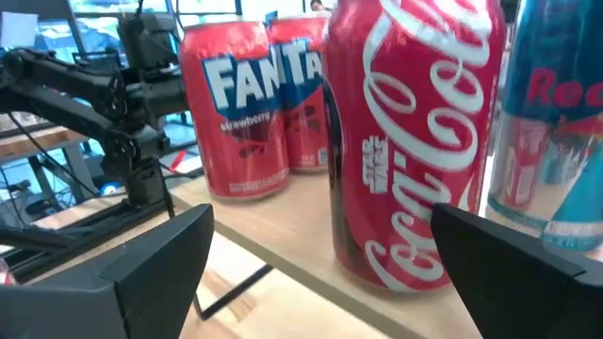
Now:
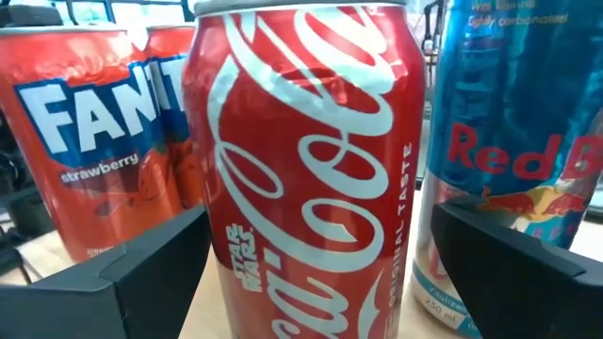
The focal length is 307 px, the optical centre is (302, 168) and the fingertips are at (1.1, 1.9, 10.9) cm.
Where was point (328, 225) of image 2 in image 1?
[444, 130]
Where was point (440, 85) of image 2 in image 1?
[516, 49]
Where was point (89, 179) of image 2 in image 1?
[238, 129]
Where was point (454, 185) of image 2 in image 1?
[533, 120]
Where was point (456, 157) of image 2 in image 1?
[535, 97]
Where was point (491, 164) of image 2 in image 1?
[567, 96]
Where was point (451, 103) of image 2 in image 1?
[529, 58]
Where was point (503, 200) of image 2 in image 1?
[577, 124]
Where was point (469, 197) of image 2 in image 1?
[547, 127]
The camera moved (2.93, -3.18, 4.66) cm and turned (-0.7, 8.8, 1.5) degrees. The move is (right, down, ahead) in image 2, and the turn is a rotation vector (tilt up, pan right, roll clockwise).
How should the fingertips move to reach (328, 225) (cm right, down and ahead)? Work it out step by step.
Match in image 1: (444, 130)
Lens distortion: small
Without the rotation = (444, 130) rotated by (0.7, -8.8, -1.5) degrees = (389, 125)
Parallax in y = 125 - 225 = -100 px
Pixels from centre = 125 - 168 = -43 px
Depth = (focal length * move down - pixels from centre * move ahead) / parallax = (307 * (-3.18) - (-43) * 4.66) / (-100) = (-976.26 - (-200.38)) / (-100) = -775.88 / (-100) = 7.8 cm
Right of the camera = (x - centre x) * depth / focal length = (328 - 302) * 7.8 / 307 = 0.7 cm
Down from the camera = (y - centre y) * depth / focal length = (225 - 168) * 7.8 / 307 = 1.4 cm
From the fingertips = (right, down, depth) - fingertips = (0.7, 1.4, 7.8) - (1.1, 1.9, 10.9) = (-0.4, -0.5, -3.1) cm
Would the fingertips close on that exact spot? maybe
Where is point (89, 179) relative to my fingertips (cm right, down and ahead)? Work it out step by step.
Match in image 1: (238, 129)
Lens distortion: small
Without the rotation = (238, 129) rotated by (0.7, -8.8, -1.5) degrees = (185, 126)
Parallax in x = 185 - 89 = 96 px
Pixels from centre = 185 - 302 = -117 px
Depth = (focal length * move right - pixels from centre * move ahead) / parallax = (307 * 2.93 - (-117) * 4.66) / 96 = (899.51 - (-545.22)) / 96 = 1444.73 / 96 = 15.0 cm
Right of the camera ~ -10.6 cm
Down from the camera ~ 0.5 cm
From the fingertips = (right, down, depth) - fingertips = (-10.6, 0.5, 15.0) - (1.1, 1.9, 10.9) = (-11.7, -1.4, 4.1) cm
Would the fingertips close on that exact spot? no
